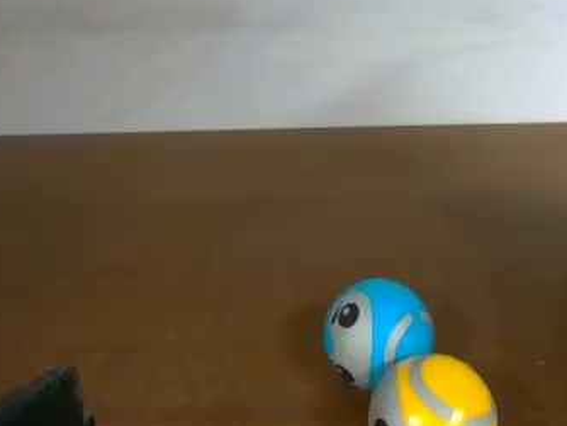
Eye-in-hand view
Along the gripper's pointing direction, would the blue ball near (379, 326) lie beyond a 6 centimetres advance? Answer in JSON.
Answer: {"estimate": true}
Determine the left-right offset of the yellow ball near (432, 403) from the fingertips. (Unit: centimetres) Answer in JSON. Count right as positive.
Answer: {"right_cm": 3.2}
Looking at the image, how far left or right of the fingertips is the blue ball near (379, 326), in centimetres? Answer in JSON. Count right as positive.
Answer: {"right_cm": 1.2}
Give me the depth of the yellow ball near (432, 403). (Unit: centimetres) Answer in JSON.
Answer: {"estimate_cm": 23.3}
